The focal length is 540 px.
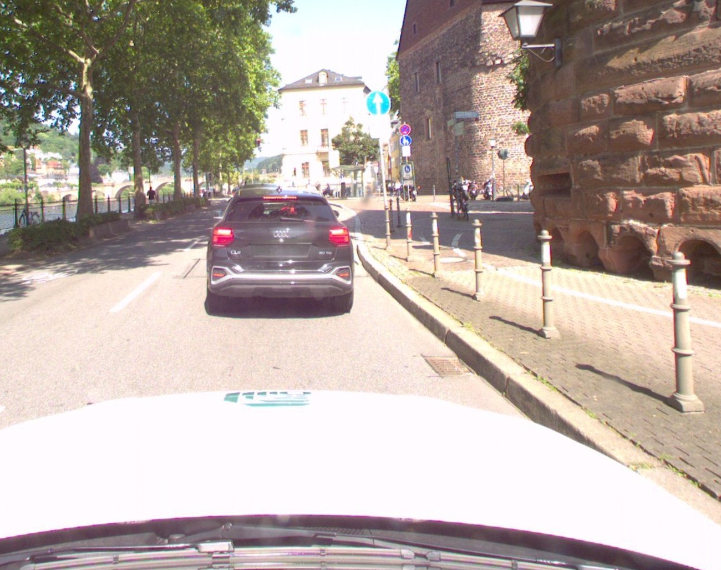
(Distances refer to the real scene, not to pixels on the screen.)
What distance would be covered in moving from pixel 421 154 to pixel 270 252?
48.0m

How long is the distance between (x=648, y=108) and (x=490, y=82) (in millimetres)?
36548

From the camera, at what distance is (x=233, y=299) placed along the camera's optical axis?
6067 millimetres

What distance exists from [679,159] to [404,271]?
3.64m

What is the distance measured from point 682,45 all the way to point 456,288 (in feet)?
12.0

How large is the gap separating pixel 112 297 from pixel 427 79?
153 ft

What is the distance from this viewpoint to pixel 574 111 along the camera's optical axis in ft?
25.5

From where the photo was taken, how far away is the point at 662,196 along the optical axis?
22.7ft

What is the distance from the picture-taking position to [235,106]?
34013mm

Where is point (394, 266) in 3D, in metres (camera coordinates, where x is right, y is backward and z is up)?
(0.45, -8.95, 0.33)

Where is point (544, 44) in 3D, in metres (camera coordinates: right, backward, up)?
(2.56, -7.83, 3.40)

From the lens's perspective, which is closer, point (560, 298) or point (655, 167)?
point (560, 298)

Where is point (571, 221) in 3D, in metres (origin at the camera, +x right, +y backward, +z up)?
(2.86, -8.23, 0.94)

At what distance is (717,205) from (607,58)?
2.14m

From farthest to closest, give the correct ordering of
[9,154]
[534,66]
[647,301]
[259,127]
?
[259,127]
[9,154]
[534,66]
[647,301]

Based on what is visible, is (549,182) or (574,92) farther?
(549,182)

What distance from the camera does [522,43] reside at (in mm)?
7750

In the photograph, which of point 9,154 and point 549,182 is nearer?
point 549,182

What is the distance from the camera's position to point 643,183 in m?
7.10

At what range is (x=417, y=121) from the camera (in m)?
52.1

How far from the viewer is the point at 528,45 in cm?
876

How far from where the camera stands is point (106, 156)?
3762cm

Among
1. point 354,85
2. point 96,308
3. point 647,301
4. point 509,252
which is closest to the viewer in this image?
point 647,301
